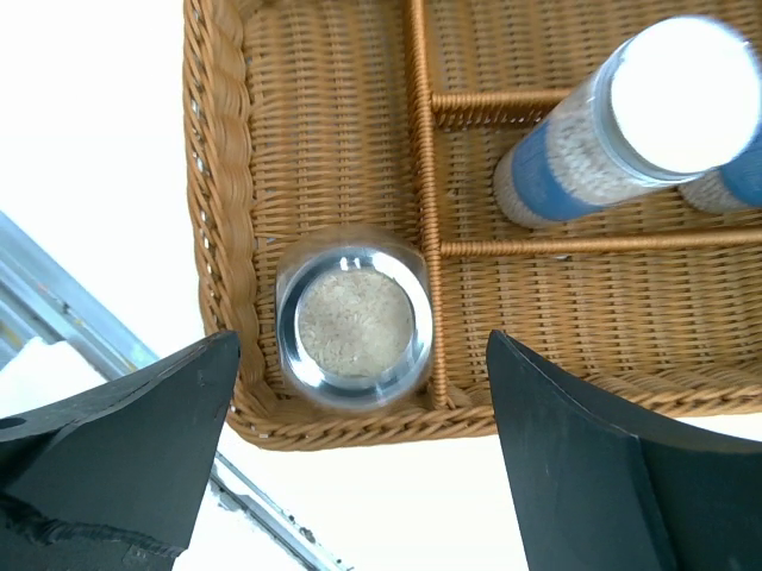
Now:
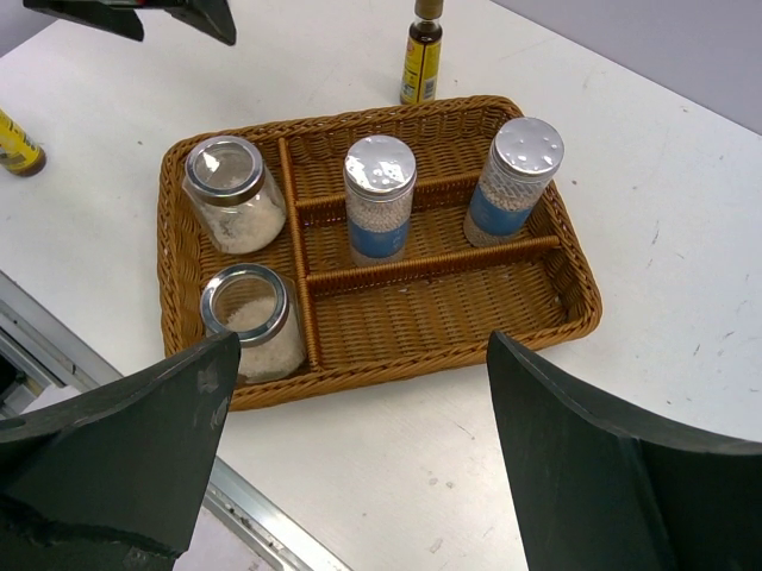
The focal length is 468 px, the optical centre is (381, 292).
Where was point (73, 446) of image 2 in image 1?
on the gripper
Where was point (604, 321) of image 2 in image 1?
out of view
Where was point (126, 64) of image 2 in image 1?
out of view
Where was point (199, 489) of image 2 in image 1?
on the gripper
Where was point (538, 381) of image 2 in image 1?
on the gripper
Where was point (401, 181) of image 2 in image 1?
[726, 151]
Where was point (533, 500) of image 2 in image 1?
on the gripper
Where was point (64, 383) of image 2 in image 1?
[54, 337]
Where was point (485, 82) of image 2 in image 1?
out of view
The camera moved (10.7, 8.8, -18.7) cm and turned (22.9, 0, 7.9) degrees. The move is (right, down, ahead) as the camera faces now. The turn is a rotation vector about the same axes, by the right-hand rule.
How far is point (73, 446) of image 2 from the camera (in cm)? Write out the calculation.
In image 1: it moves with the camera, so can't triangulate
Estimated depth: about 7.2 cm
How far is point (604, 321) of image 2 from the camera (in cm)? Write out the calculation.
In image 1: out of view, so can't triangulate
Estimated depth: about 49.1 cm
